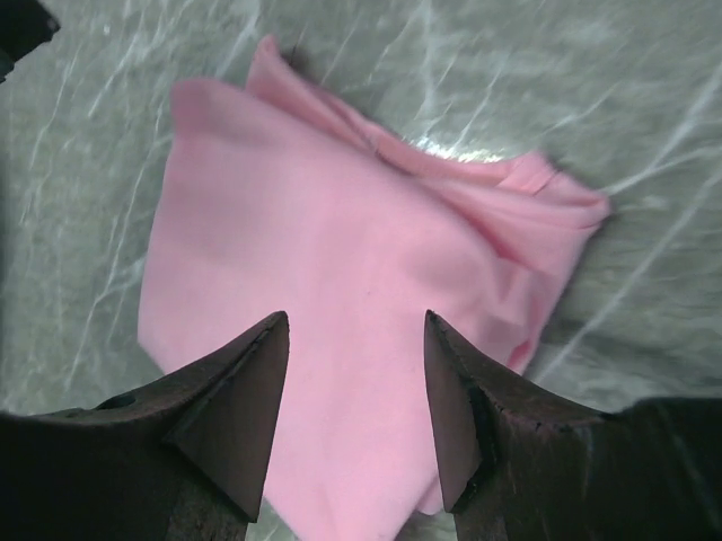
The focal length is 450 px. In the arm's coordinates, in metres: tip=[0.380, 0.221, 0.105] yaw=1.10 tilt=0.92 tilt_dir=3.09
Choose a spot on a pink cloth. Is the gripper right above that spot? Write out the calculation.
Pink cloth: pixel (297, 209)
Going straight down, the gripper lands at: (418, 303)
Error right in the picture: about -0.067 m
Error up in the picture: about 0.044 m
Picture right, in the arm's axes = (cos(yaw), sin(yaw)) = (cos(1.10), sin(1.10)) = (0.454, 0.891)
Picture up, in the arm's axes = (-sin(yaw), cos(yaw)) = (-0.891, 0.454)
Move = error right * picture right + error up * picture up = -0.067 * (0.454, 0.891) + 0.044 * (-0.891, 0.454) = (-0.070, -0.040) m
New position = tip + move = (0.380, 0.221) + (-0.070, -0.040) = (0.310, 0.181) m
Length of the move = sqrt((-0.070)^2 + (-0.040)^2) = 0.081 m
Lined up (within 0.02 m)? 0.081 >= 0.02, so no
